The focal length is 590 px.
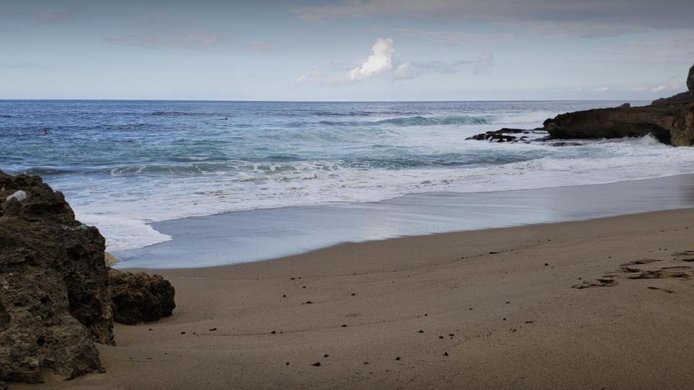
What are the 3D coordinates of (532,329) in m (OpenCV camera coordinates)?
(1.15, 0.83, 3.66)

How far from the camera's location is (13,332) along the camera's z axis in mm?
2900

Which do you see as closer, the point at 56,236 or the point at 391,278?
the point at 56,236

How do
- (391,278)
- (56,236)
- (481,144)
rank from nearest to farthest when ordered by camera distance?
(56,236), (391,278), (481,144)

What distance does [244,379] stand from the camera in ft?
10.2

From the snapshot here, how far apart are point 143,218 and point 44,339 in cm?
746

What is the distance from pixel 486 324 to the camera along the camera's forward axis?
3836mm

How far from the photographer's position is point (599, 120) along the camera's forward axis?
92.7 feet

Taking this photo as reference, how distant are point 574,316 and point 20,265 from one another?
3.33 m

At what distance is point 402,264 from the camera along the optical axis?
21.9ft

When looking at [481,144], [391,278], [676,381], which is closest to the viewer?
[676,381]

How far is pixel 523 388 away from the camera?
296 cm

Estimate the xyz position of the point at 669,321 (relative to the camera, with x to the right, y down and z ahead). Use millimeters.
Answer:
(1998, 785, 3672)

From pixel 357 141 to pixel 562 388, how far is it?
2922 centimetres

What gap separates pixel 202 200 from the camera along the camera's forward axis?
12.1 meters

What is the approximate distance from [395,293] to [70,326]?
115 inches

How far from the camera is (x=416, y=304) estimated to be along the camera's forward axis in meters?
4.82

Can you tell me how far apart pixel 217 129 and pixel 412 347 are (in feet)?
124

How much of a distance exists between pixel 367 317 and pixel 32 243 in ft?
7.67

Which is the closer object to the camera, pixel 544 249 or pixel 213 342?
pixel 213 342

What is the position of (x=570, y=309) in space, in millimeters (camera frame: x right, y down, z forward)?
(1494, 769, 3973)

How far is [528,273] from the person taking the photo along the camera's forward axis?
5.62m

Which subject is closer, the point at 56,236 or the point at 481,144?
the point at 56,236
